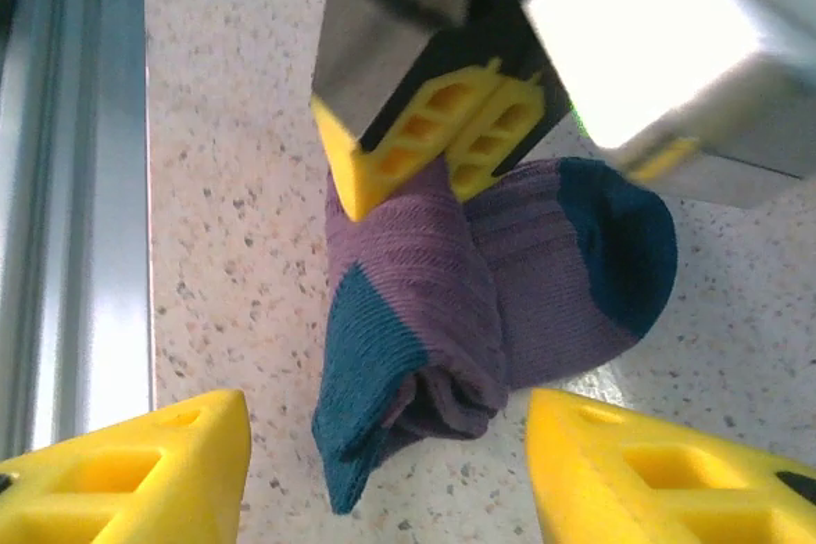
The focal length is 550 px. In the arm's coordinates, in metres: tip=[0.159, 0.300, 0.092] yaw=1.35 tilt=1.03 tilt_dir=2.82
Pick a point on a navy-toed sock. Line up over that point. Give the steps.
Navy-toed sock: pixel (419, 310)
Going straight down, the gripper lands at: (370, 441)
Error right in the picture ≈ 0.011 m
Error up in the picture ≈ 0.027 m
Picture right, in the arm's axes = (cos(yaw), sin(yaw)) = (cos(1.35), sin(1.35)) = (0.219, 0.976)
Picture up, in the arm's axes = (-sin(yaw), cos(yaw)) = (-0.976, 0.219)
Move = error right × picture right + error up × picture up = 0.011 × (0.219, 0.976) + 0.027 × (-0.976, 0.219) = (-0.024, 0.017) m
New position = tip + move = (0.159, 0.300) + (-0.024, 0.017) = (0.135, 0.317) m
Length of the move = √((-0.024)² + 0.017²) = 0.029 m
Lined up already (within 0.02 m)? 0.029 ≥ 0.02, so no
